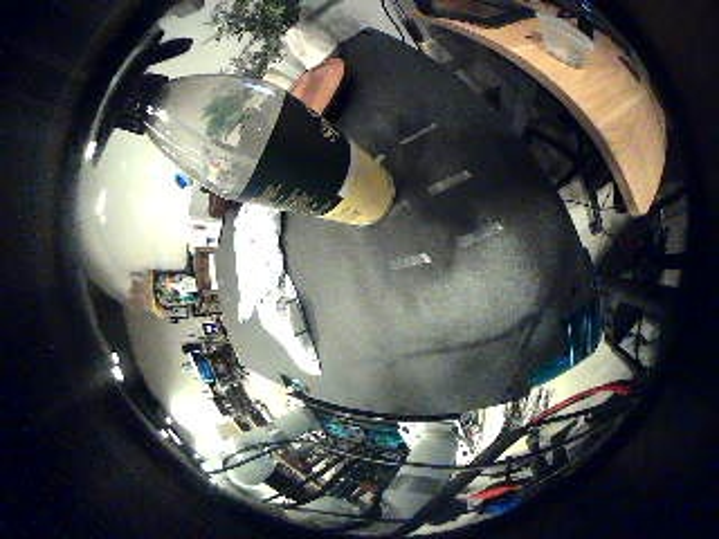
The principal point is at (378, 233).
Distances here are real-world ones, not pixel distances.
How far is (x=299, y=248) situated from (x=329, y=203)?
0.19 m

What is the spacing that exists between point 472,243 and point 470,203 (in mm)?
41

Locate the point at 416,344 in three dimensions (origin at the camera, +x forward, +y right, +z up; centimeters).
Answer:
(16.7, 3.8, -13.3)

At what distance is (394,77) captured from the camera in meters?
0.22

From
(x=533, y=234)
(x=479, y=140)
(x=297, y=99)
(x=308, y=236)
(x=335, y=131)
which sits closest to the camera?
(x=297, y=99)

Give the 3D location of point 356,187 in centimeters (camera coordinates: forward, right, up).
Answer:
(13.2, -2.2, 3.3)

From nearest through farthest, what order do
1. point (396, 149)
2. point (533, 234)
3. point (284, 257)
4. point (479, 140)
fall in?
point (533, 234)
point (479, 140)
point (396, 149)
point (284, 257)

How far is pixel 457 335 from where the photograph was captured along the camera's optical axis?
149 mm

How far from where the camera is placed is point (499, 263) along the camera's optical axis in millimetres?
141

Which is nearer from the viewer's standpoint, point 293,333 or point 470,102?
point 470,102

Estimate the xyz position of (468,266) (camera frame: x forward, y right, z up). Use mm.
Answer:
(154, 84, -37)

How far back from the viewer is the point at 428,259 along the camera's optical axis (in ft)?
0.57

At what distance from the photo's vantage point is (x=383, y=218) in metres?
0.20

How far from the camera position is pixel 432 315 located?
6.45 inches

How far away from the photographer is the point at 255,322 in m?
0.35

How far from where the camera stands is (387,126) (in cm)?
21.4

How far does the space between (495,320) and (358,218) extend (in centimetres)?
17.5

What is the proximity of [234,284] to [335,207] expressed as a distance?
60.1 cm

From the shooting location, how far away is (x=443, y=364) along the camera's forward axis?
0.15 m

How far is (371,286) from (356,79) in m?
0.38

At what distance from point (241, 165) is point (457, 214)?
177 millimetres

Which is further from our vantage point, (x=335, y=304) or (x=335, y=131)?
(x=335, y=304)

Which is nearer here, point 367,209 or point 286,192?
point 286,192
